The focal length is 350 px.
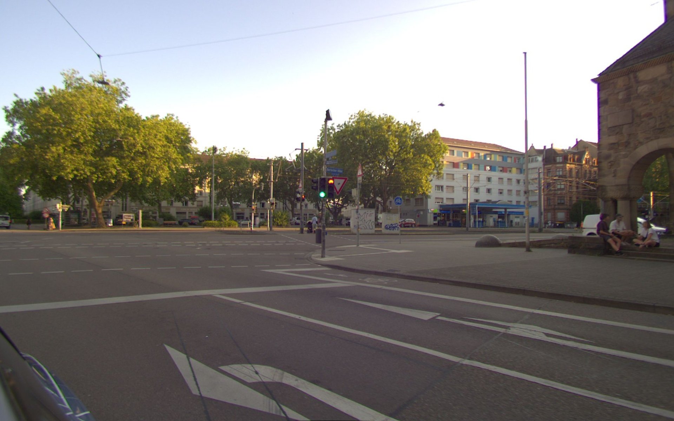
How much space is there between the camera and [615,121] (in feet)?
43.0

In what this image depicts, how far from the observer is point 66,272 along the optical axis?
9631 millimetres

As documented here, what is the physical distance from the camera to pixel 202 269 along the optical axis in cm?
1071

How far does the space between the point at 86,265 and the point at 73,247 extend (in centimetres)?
843

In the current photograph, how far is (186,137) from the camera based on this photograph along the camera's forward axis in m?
51.8

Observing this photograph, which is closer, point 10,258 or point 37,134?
point 10,258

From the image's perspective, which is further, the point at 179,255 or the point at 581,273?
the point at 179,255

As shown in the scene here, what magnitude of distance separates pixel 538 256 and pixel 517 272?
13.4ft

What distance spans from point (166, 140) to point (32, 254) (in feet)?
135

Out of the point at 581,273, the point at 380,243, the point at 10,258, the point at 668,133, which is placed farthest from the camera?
the point at 380,243

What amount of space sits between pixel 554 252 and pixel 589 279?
6069mm

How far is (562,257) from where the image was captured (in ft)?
38.8

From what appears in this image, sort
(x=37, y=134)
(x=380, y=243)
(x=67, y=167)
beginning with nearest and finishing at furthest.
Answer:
(x=380, y=243) → (x=67, y=167) → (x=37, y=134)

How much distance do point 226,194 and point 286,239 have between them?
54.6 metres

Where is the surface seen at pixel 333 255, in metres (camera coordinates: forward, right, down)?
(15.58, 0.07, 1.99)

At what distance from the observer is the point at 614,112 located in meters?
13.2

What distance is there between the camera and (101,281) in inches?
320

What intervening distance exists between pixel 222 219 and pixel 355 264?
147 ft

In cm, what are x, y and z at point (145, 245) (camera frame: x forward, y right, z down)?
(1903, -1012, 191)

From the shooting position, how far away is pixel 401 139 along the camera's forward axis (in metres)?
58.0

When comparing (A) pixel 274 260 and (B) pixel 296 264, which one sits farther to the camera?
(A) pixel 274 260

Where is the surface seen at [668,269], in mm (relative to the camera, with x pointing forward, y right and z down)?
(9046, 8700, 1513)

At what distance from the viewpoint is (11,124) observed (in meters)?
50.3
